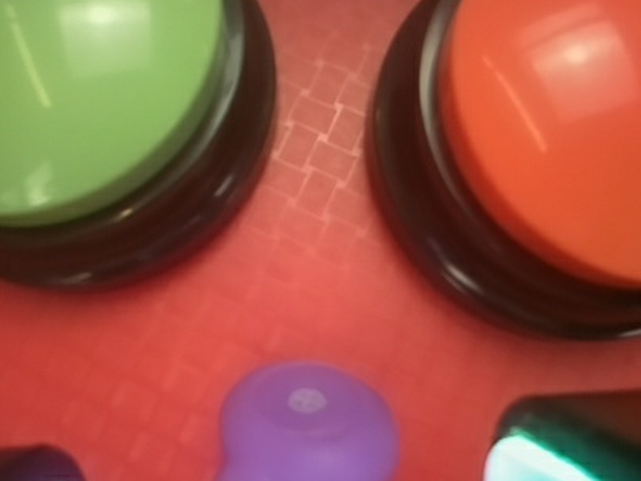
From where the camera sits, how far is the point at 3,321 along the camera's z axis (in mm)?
108

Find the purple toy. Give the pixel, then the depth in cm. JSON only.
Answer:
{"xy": [308, 451], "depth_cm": 7.9}

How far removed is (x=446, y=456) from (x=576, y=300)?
0.04 meters

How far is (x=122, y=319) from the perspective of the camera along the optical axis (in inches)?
4.28

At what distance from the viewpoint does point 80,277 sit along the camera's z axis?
3.98 inches

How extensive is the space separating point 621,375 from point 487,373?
29mm

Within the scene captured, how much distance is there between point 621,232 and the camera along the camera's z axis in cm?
8.2

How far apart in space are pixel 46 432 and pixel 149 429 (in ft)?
0.07

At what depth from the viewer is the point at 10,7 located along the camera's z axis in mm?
86

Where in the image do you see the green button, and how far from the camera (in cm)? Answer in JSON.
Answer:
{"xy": [38, 62], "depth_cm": 8.5}

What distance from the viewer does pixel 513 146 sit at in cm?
8.4

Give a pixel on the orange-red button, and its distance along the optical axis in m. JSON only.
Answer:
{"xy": [627, 96], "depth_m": 0.086}

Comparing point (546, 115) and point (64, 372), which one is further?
point (64, 372)

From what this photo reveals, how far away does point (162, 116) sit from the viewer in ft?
0.28

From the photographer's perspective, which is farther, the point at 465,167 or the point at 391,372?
the point at 391,372

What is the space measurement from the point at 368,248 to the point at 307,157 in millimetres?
24

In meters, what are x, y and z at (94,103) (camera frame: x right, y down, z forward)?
(-0.037, -0.022, 0.085)

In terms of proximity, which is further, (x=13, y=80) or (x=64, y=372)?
(x=64, y=372)

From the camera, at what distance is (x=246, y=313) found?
0.361 ft

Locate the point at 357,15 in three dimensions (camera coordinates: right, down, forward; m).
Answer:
(0.009, -0.053, 0.127)
